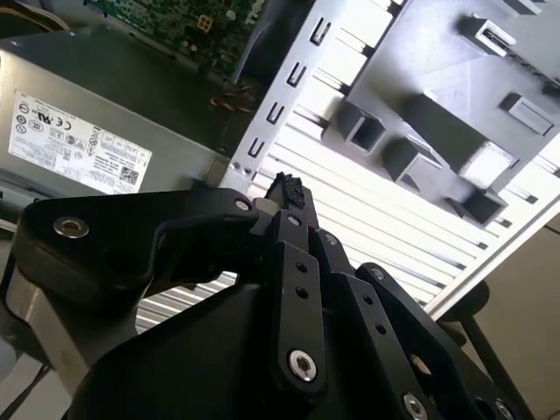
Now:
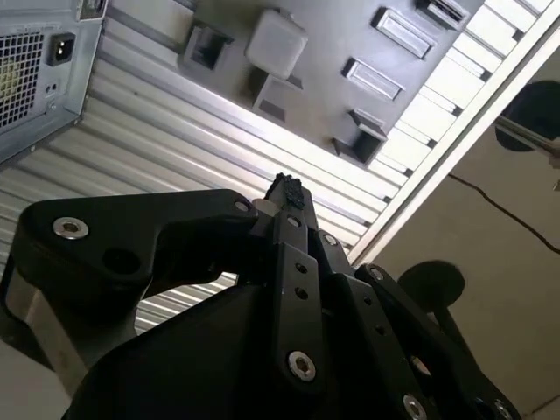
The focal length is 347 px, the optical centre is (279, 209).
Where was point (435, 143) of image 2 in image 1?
[535, 199]
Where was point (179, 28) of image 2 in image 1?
[329, 108]
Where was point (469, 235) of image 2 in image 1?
hidden
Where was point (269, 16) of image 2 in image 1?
[489, 146]
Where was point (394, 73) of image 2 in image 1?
[514, 146]
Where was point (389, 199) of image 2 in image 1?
[485, 246]
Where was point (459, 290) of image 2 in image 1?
[483, 300]
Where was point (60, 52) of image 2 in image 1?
hidden
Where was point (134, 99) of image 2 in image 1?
[275, 165]
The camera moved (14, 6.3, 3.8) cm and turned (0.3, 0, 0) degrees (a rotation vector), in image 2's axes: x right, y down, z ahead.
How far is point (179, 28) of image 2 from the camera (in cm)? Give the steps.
Match in image 1: (329, 108)
Lens distortion: small
Without the rotation = (329, 108) rotated by (-0.3, 0, 0) degrees = (329, 110)
Shift in x = 329 - 179 = 150 px
Pixels from centre = 329 - 279 = 50 px
Depth = (focal length * move right - pixels from centre * move ahead) / shift = (347 * 14 - 50 * 3.8) / 150 = (4858 - 190) / 150 = 4668 / 150 = 31.1 cm
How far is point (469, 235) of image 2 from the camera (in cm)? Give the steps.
Match in image 1: hidden, so can't triangulate
Estimated depth ≈ 144.2 cm
